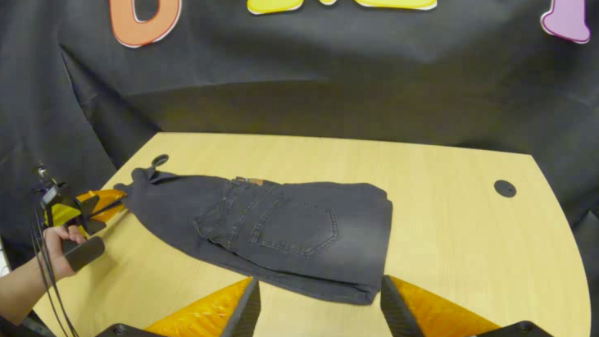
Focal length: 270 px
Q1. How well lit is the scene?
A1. The scene is brightly and fairly evenly lit.

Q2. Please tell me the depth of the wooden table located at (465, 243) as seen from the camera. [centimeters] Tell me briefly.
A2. Approximately 36.6 cm.

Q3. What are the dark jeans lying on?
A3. The dark jeans are lying on a light wooden table.

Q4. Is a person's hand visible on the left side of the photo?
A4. Yes, it is.

